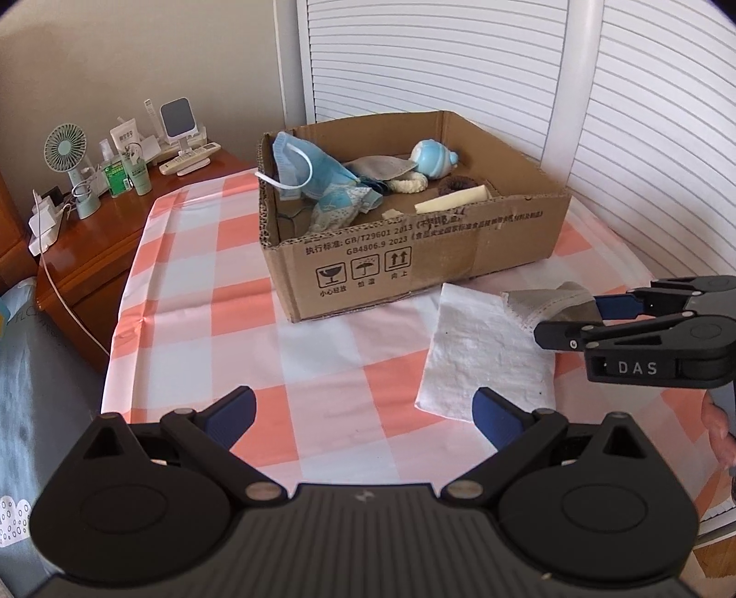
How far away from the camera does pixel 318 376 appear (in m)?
0.238

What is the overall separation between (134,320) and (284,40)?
0.915m

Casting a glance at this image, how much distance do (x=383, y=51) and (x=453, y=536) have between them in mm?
823

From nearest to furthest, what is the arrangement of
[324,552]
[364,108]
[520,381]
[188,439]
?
[324,552] → [188,439] → [520,381] → [364,108]

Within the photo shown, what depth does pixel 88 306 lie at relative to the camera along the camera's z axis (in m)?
0.466

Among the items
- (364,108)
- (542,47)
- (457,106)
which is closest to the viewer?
(542,47)

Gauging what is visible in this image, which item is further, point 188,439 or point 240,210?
point 240,210

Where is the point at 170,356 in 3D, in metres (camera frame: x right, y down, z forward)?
(-0.157, 0.039, 0.247)

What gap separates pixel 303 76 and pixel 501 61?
651mm

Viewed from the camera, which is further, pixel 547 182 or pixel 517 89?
pixel 517 89

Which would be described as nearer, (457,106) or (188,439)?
(188,439)

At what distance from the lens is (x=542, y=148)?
1.555ft

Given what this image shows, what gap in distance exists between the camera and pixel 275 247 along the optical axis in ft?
0.679

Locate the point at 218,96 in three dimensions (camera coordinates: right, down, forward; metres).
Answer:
(-0.408, -0.595, 0.761)

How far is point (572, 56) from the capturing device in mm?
306

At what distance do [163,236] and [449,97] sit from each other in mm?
558

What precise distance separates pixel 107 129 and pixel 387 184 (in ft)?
2.583

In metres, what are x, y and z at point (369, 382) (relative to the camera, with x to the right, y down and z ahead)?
(0.004, 0.050, 0.233)

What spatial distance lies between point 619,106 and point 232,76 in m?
0.919

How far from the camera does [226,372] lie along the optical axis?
240 millimetres

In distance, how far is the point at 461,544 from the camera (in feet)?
0.147

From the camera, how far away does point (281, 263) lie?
0.216m

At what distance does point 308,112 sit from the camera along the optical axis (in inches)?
36.76
